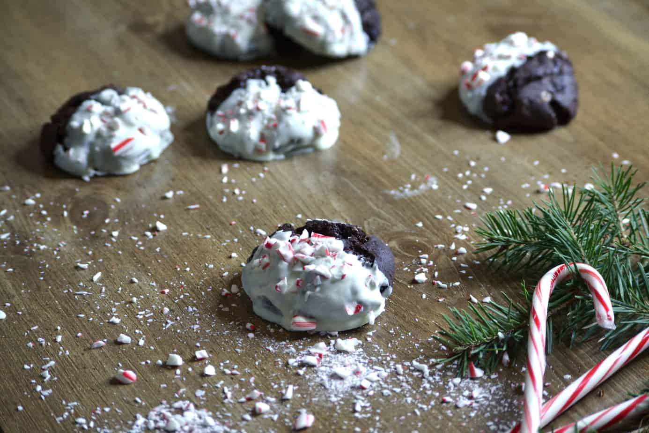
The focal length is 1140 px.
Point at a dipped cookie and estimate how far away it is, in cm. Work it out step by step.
Location: (319, 276)
Edge pixels: (241, 279), (393, 274)
Size in pixels = sqrt((393 - 241)**2 + (279 - 274)**2) = 152 px
Actual size ~ 6.1 cm
Depth = focal length * actual size / size in pixels = 1140 * 6.1 / 152 = 45.8 cm
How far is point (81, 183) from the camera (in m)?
0.535
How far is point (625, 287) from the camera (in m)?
0.448
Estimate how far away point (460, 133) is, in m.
0.563
